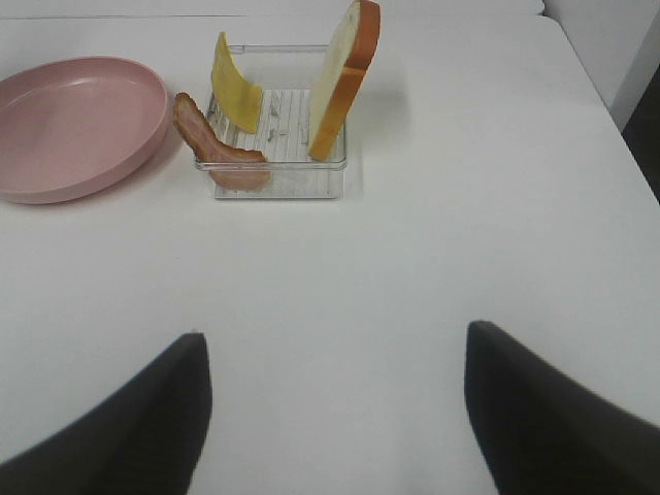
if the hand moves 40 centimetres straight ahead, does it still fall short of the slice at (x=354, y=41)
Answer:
nope
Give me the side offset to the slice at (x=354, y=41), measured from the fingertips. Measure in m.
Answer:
0.025 to the right
